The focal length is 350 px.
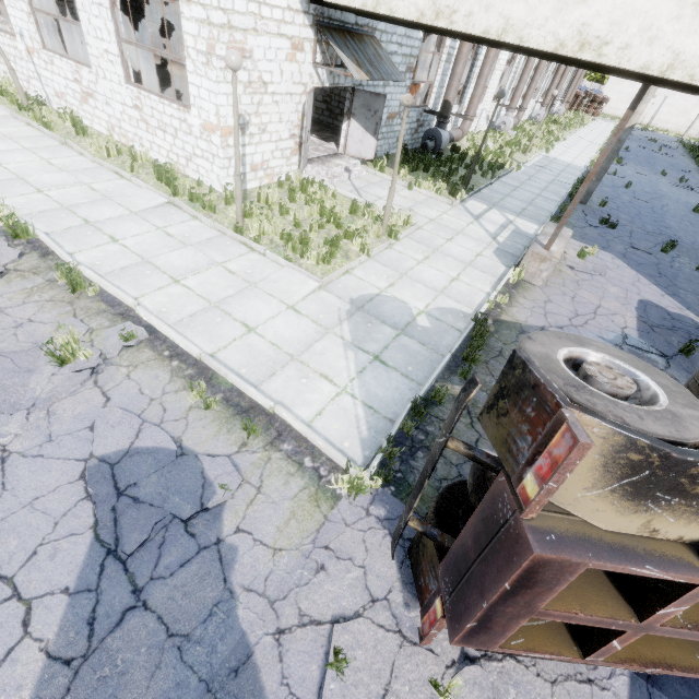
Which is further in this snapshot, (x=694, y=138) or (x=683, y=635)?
(x=694, y=138)

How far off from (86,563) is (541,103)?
155ft

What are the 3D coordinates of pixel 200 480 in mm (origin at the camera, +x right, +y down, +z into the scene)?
(-1755, 1536, 4113)

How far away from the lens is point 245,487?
420cm

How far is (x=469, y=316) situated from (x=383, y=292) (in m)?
1.96

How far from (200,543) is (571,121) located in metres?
53.3

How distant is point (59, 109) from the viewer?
1167cm

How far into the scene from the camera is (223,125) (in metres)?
9.02

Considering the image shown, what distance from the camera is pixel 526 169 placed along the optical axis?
64.1 ft

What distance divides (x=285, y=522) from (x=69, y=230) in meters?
7.70

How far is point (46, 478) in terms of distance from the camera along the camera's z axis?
12.8ft

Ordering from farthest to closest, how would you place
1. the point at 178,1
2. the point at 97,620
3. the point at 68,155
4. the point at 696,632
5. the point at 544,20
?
1. the point at 68,155
2. the point at 178,1
3. the point at 544,20
4. the point at 97,620
5. the point at 696,632

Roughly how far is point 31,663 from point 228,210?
361 inches

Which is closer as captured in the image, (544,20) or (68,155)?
(544,20)

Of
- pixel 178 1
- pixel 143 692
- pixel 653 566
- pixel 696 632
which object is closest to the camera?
pixel 653 566

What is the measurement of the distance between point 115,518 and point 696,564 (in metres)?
4.89

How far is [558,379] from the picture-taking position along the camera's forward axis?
2.33m

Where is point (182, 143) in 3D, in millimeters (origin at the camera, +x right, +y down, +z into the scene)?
(-4795, -5927, 10062)

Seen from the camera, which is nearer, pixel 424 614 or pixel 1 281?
pixel 424 614

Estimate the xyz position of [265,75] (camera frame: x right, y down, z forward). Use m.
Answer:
(-2.23, -7.29, 9.31)

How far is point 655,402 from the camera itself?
2412 mm

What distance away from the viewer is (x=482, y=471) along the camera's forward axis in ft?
10.5

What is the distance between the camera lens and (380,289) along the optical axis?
7.91 m
